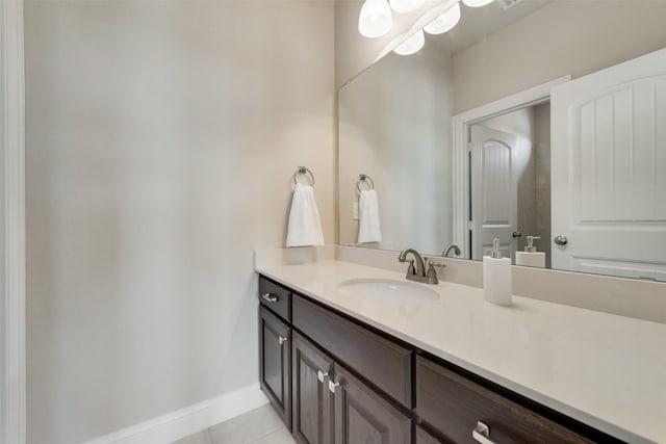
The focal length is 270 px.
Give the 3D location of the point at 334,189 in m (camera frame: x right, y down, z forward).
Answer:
(0.01, -0.22, 1.85)

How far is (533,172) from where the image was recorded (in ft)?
3.02

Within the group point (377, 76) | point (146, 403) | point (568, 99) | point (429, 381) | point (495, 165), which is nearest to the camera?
point (429, 381)

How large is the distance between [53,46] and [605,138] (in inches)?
77.6

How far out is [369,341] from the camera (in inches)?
29.2

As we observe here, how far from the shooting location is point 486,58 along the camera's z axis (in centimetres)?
109

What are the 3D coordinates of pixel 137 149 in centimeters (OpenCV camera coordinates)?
(-88, -33, 122)

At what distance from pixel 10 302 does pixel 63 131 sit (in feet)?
2.17

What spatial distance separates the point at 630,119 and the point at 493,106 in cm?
40

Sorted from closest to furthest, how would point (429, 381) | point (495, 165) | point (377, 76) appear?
point (429, 381) → point (495, 165) → point (377, 76)

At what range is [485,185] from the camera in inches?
44.1

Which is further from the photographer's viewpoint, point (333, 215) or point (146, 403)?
point (333, 215)

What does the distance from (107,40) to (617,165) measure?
1918mm

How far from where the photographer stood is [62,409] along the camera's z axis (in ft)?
3.57

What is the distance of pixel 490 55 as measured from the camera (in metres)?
1.07

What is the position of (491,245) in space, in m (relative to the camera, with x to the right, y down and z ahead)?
(0.62, 0.09, 1.06)

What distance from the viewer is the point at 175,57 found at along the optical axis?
1305mm

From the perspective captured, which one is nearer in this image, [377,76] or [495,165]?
[495,165]

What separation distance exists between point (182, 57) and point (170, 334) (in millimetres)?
1348

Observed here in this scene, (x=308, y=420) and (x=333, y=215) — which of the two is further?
(x=333, y=215)

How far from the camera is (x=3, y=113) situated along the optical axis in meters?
0.93

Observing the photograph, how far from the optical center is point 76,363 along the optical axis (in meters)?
1.11

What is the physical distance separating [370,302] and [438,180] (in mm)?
713
